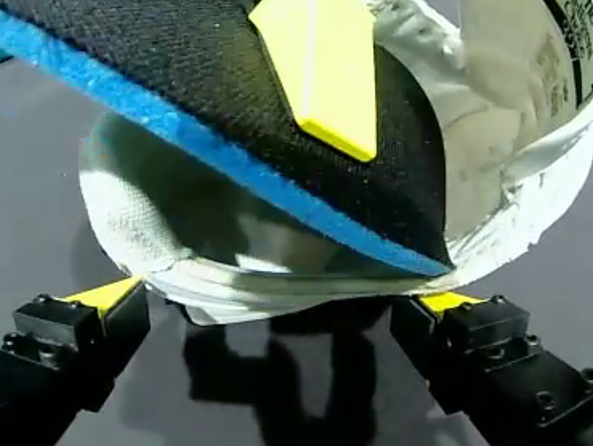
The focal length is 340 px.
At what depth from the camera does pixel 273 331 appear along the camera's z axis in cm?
17.6

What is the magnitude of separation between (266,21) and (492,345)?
9.1 centimetres

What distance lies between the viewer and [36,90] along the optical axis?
0.760ft

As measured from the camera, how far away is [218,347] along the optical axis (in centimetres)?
17.3

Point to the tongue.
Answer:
(537, 20)

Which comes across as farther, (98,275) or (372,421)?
(98,275)

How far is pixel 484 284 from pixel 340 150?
0.558 feet

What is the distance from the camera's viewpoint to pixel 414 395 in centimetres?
16.4

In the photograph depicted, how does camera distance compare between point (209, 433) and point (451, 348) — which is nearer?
point (451, 348)

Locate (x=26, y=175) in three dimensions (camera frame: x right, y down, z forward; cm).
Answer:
(-21.3, -2.7, 20.4)

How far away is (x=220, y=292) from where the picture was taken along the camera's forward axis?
0.107m

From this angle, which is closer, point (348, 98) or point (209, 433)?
point (348, 98)

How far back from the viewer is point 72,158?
0.686ft

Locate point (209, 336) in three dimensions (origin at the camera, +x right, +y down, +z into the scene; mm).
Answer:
(-46, 63, 175)

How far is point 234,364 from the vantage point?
6.70 inches

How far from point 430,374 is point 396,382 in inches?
3.63

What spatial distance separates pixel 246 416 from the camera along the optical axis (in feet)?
0.528

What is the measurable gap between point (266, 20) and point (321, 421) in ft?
0.592
